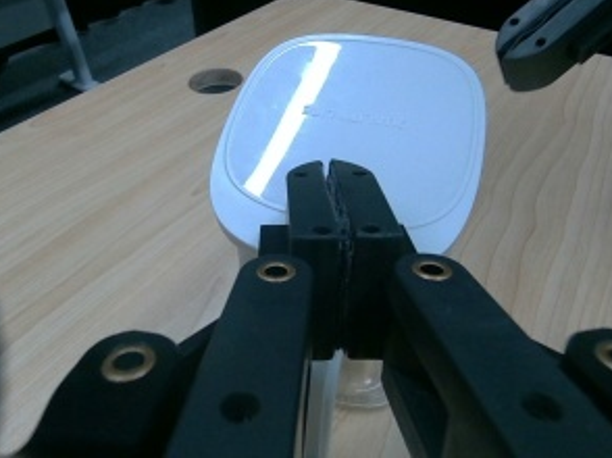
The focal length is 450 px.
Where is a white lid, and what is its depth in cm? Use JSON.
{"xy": [369, 100], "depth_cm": 13.6}
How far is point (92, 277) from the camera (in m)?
0.254
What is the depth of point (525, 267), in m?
0.253
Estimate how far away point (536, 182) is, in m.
0.306
